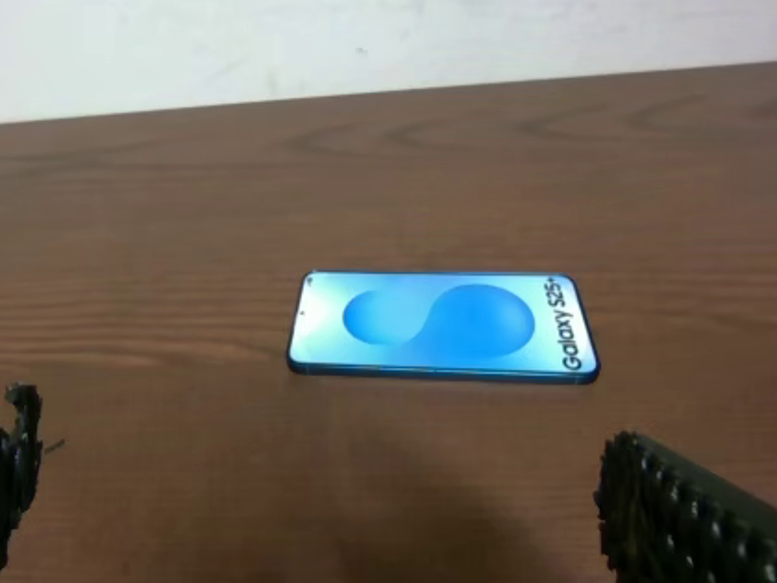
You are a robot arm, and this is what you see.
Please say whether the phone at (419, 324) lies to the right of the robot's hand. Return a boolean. True
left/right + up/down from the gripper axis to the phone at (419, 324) 57 mm right, then 109 mm down
